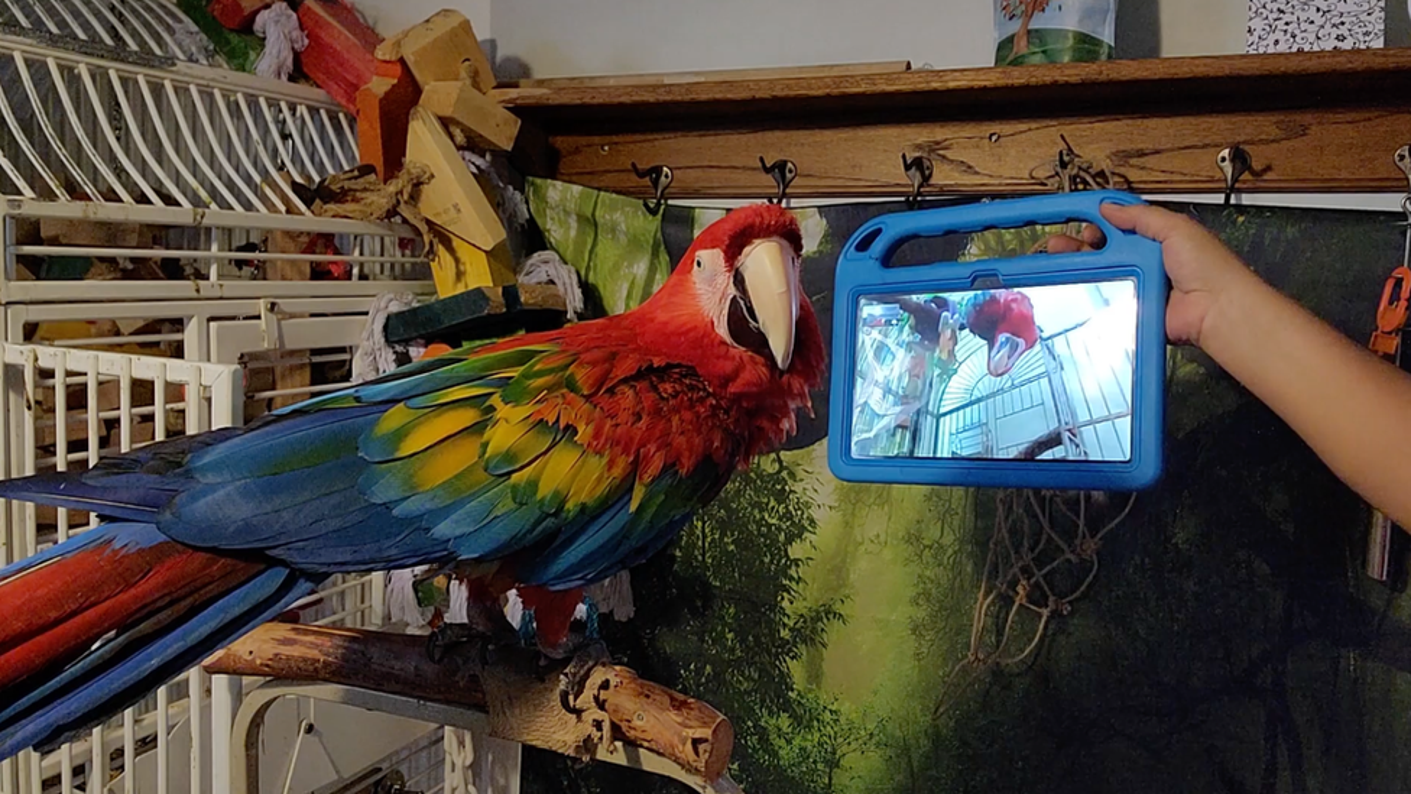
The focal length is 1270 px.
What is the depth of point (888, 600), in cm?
127.7
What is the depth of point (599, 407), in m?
0.853
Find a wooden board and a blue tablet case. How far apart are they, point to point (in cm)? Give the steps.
Wooden board: pixel (704, 75), depth ≈ 130.1 cm
Blue tablet case: pixel (1005, 275), depth ≈ 96.0 cm
Gap in the image plane ≈ 32.9 cm
Depth gap = 130.1 − 96.0 = 34.1 cm
Distance = √(gap in the image plane² + depth gap²) = √(32.9² + 34.1²) = 47.4 cm
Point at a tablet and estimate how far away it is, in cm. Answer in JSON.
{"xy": [999, 356], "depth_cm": 97.1}
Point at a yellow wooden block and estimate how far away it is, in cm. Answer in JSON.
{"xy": [450, 185], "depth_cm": 121.7}
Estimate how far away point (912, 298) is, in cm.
100.4
